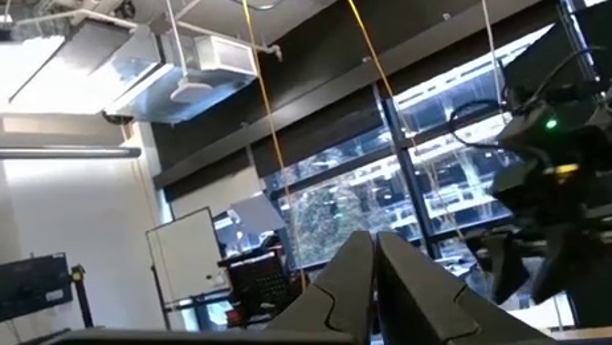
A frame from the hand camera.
Where along the depth axis is point <199, 48>, counting from the camera? In feet, please. Answer: 12.3 ft, roughly.
Quick one: depth of point <215, 4>? In feet, please. Answer: I'd estimate 11.3 ft.
Point <257, 84> — depth? In feet, please. Answer: 14.0 ft, roughly.
Tell me the distance from the viewpoint to point <236, 167>. In feet, please. Answer: 14.7 ft from the camera.
How far is it from point <1, 219> over to point <257, 84>? In feet, please. Answer: Close to 8.6 ft.
I need to know if point <1, 219> is closer than 7 ft to the camera. Answer: no
i need the depth for point <125, 36>
In feet, please. Answer: 10.5 ft, roughly.
Depth estimate for point <0, 78>, please. In feet, please. Answer: The depth is 11.2 ft.
